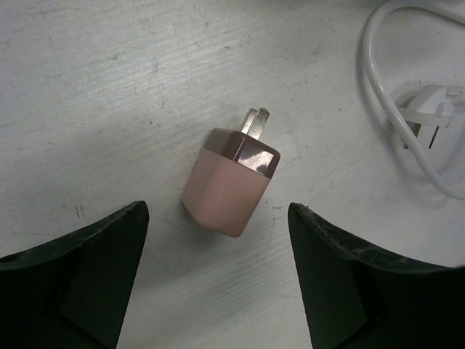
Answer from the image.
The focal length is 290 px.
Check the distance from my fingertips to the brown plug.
2.9 centimeters
